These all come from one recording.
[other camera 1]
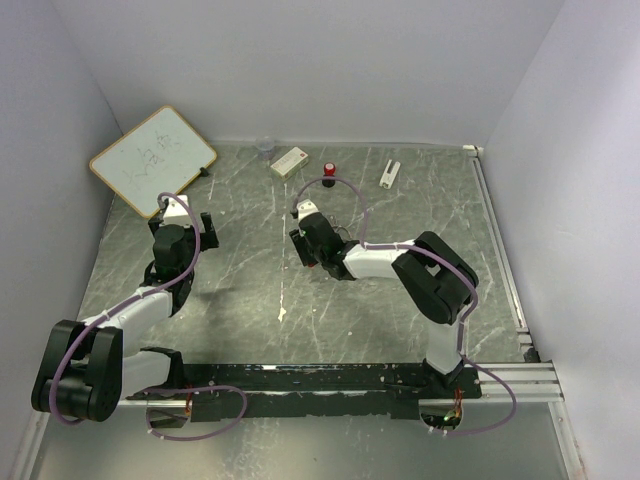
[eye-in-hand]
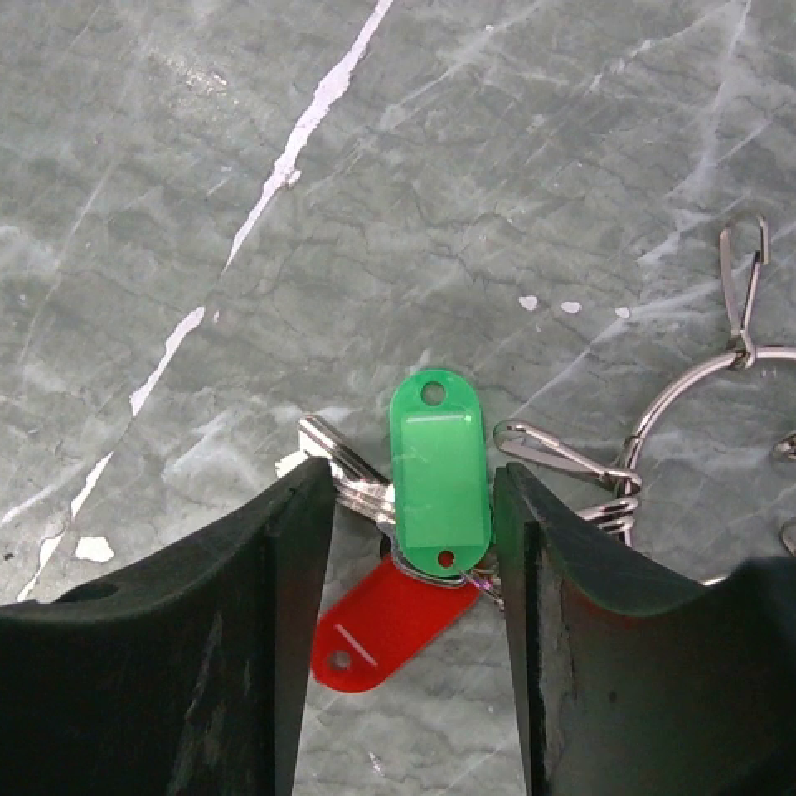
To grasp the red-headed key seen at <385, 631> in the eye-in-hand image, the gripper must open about 22 mm.
